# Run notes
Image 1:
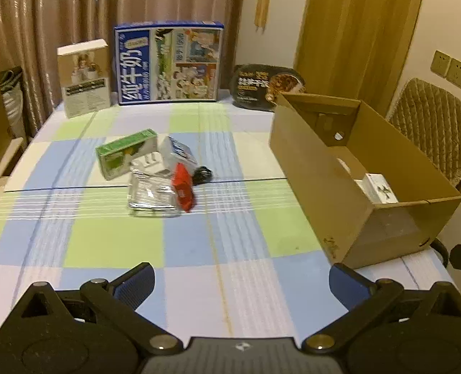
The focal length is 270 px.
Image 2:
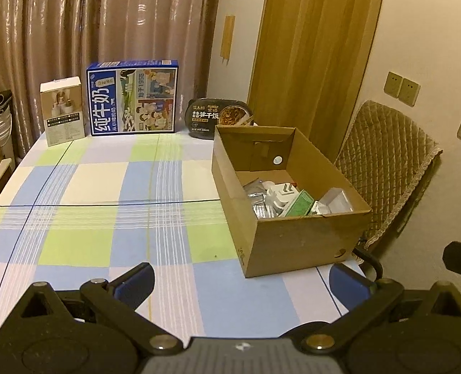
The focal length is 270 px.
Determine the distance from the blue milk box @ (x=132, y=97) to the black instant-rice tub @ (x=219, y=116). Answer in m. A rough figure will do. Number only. 0.28
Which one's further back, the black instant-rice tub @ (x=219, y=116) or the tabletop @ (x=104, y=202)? black instant-rice tub
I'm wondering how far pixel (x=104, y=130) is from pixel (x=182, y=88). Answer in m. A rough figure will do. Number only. 0.94
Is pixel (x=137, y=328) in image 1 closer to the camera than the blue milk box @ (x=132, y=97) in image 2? Yes
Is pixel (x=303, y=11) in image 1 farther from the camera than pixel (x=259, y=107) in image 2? No
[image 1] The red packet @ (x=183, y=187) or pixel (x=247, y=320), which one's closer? pixel (x=247, y=320)
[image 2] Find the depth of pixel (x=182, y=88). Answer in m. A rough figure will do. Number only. 1.60
